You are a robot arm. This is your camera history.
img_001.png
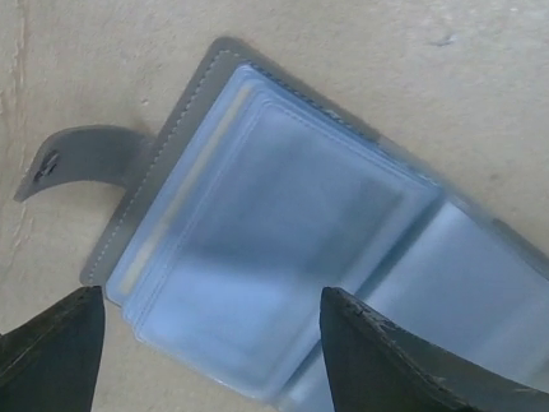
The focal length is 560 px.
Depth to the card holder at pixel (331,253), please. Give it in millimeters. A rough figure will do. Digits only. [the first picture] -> 175
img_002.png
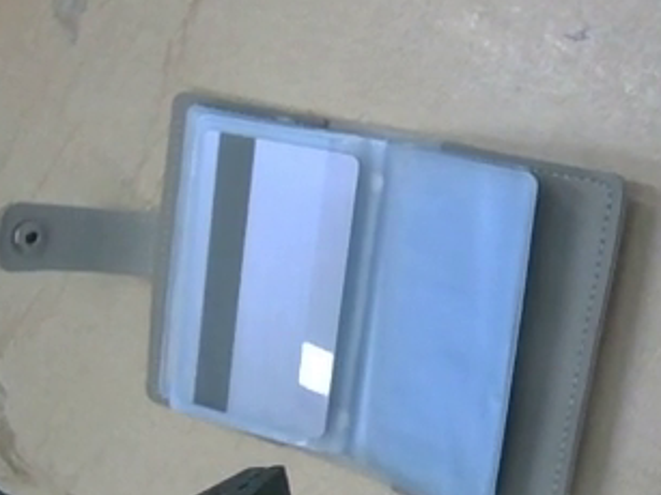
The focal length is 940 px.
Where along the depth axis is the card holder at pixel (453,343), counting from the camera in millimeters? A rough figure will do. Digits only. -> 247
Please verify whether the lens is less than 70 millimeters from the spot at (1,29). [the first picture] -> No.
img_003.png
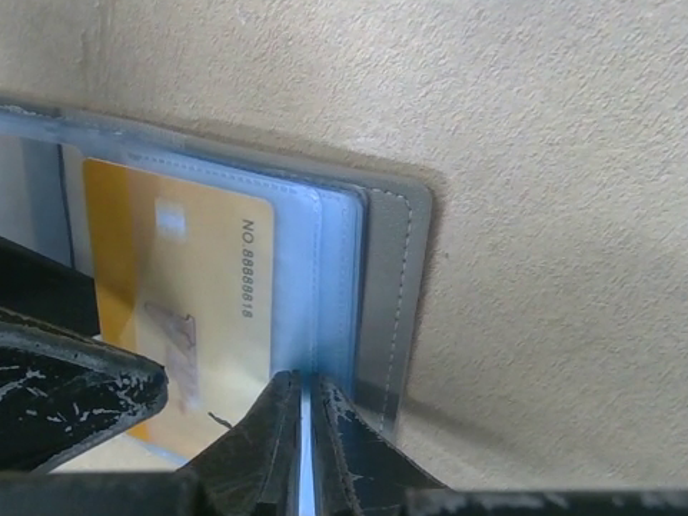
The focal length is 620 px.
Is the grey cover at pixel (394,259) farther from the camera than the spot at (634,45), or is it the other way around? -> grey cover at pixel (394,259)
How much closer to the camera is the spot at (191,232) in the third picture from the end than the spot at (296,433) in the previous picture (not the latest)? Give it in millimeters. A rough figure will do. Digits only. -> 115
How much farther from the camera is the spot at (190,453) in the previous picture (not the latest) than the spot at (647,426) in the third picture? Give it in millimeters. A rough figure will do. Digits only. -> 208
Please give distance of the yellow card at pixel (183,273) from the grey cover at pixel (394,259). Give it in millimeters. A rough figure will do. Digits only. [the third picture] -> 53
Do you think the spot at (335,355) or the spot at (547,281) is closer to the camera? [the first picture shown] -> spot at (335,355)
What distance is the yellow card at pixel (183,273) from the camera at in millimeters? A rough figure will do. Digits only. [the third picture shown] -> 152
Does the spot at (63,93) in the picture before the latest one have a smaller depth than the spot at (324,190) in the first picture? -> No.
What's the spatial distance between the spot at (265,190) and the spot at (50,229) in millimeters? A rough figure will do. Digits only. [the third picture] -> 72
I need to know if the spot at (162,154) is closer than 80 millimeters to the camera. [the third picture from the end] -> No.
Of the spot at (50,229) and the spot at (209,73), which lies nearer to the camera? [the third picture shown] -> spot at (209,73)
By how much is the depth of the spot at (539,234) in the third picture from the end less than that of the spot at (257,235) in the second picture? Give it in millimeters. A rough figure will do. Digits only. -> 117
